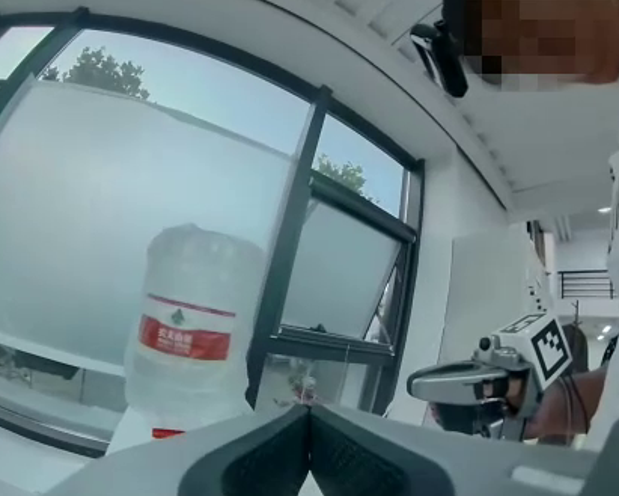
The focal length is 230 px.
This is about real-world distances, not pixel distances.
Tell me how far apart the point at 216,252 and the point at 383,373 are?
54.16 inches

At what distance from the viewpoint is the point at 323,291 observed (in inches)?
52.08

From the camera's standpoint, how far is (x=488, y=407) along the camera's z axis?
184 millimetres

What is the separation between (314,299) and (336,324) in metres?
0.259

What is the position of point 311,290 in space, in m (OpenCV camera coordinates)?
(0.009, 0.240, 1.286)

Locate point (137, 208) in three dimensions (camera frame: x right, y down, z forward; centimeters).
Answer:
(-74.4, -20.0, 87.3)

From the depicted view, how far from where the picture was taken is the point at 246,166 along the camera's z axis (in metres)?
1.139

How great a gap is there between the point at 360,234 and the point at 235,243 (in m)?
1.081

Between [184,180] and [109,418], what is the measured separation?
119.5 centimetres

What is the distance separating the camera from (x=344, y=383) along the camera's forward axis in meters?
1.355

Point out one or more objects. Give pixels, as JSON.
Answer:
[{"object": "water bottle", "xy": [195, 324]}, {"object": "window", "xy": [36, 231]}]

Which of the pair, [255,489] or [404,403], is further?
[404,403]

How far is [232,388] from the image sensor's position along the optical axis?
16.18 inches

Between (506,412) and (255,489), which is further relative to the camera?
(506,412)

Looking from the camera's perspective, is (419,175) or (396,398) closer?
(396,398)

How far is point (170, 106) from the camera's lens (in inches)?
40.04

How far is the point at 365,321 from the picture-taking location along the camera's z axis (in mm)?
1496

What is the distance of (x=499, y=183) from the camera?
191.1 cm
